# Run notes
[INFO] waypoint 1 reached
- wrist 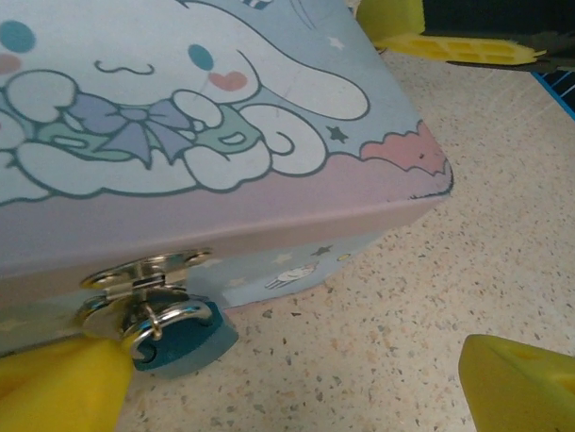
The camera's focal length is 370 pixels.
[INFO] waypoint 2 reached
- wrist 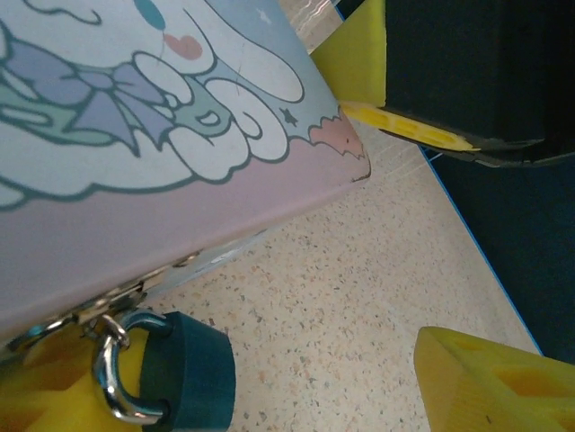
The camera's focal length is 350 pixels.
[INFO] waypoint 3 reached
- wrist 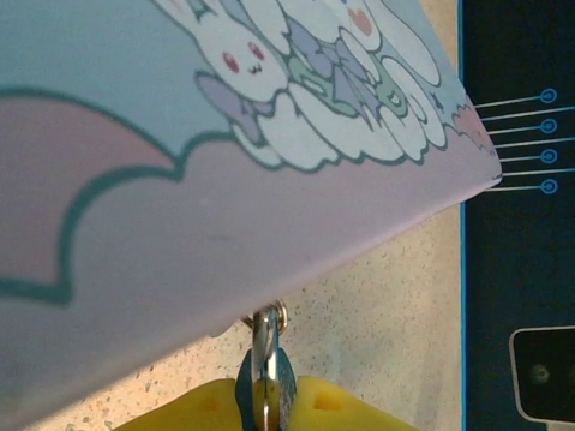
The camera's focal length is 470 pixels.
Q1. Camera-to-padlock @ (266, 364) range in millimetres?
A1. 76

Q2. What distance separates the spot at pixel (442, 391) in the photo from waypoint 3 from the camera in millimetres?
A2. 498

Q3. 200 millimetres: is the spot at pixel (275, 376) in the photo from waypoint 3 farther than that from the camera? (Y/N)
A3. N.

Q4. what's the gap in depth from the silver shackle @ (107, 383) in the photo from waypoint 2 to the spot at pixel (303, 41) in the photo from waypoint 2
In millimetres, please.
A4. 318

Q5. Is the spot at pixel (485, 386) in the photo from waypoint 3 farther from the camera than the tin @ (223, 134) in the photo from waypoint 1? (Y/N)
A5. Y.

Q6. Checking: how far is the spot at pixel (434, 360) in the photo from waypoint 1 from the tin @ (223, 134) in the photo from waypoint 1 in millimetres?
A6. 143

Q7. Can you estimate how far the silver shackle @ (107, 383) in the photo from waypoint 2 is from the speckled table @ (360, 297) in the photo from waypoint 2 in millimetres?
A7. 169

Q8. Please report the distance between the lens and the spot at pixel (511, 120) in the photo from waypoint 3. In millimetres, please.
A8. 614

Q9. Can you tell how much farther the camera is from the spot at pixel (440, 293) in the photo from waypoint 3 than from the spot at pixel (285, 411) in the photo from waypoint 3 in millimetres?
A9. 426

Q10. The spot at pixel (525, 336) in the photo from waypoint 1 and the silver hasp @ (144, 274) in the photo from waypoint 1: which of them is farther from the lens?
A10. spot at pixel (525, 336) in the photo from waypoint 1

